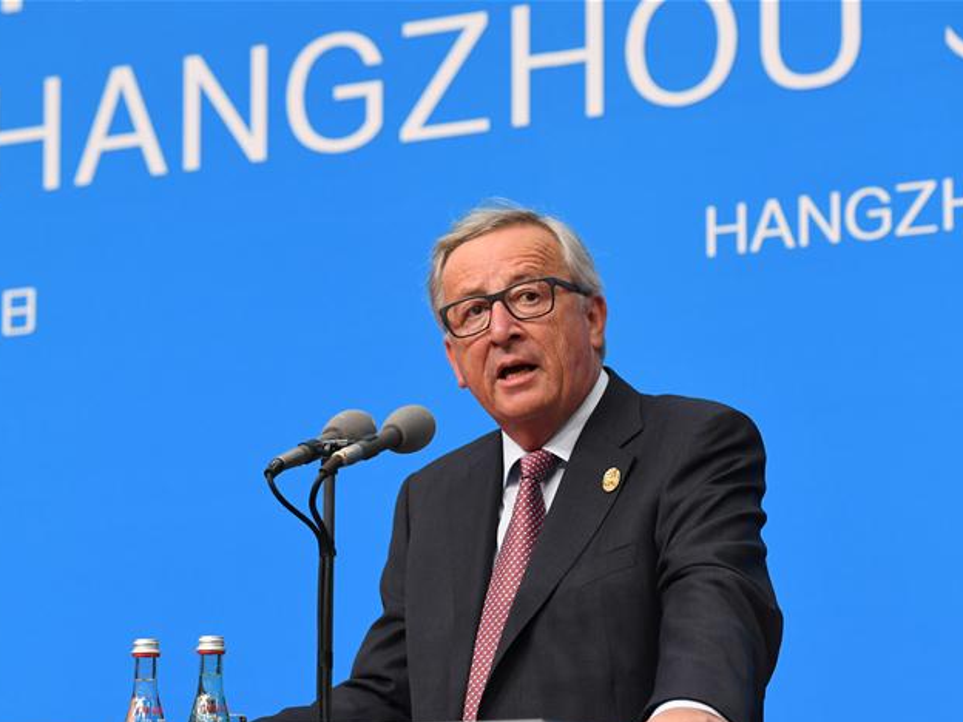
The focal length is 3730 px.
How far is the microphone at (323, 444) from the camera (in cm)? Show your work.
Edge pixels: (263, 472), (375, 422)
Actual span parallel to the image plane ≈ 14.6 cm
Apparent span = √((375 − 263)² + (472 − 422)²) = 123 px
Depth = focal length × actual span / apparent span = 3730 × 14.6 / 123 = 442.7 cm
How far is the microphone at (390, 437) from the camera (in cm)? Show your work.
Edge pixels: (329, 472), (424, 406)
Actual span parallel to the image plane ≈ 14.0 cm
Apparent span = √((424 − 329)² + (472 − 406)²) = 116 px
Depth = focal length × actual span / apparent span = 3730 × 14.0 / 116 = 450.2 cm
